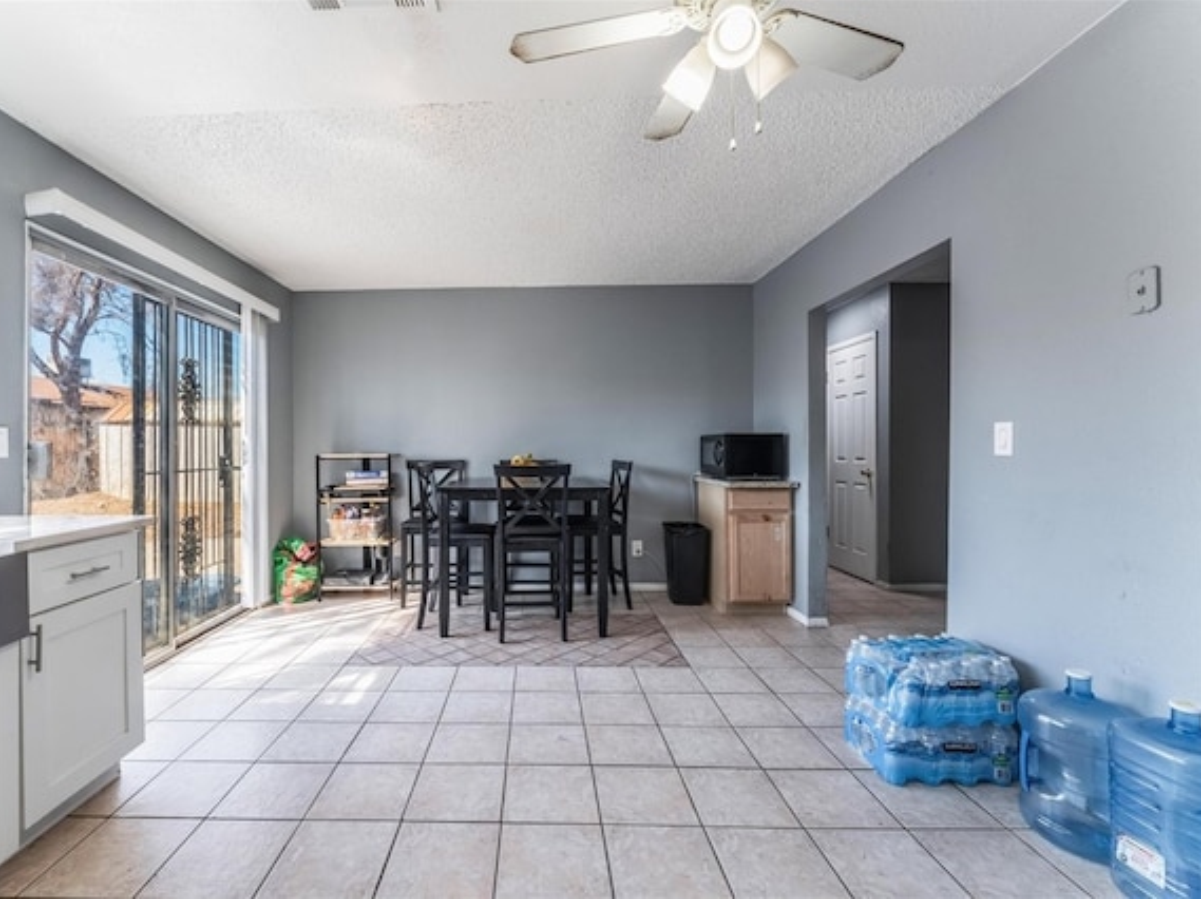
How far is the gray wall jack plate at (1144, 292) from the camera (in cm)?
140.8
